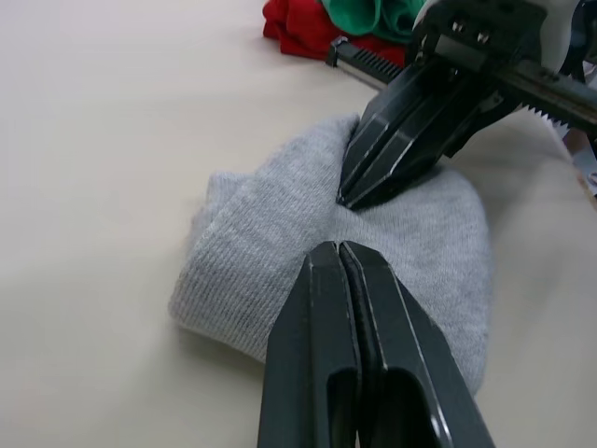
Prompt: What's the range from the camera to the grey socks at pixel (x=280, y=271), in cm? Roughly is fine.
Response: 9

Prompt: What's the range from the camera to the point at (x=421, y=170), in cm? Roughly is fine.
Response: 14

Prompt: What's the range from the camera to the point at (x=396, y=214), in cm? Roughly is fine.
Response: 12

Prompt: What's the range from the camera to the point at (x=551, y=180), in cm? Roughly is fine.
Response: 21

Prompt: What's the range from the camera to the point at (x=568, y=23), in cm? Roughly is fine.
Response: 13

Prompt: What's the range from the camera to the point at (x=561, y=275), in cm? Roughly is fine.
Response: 15

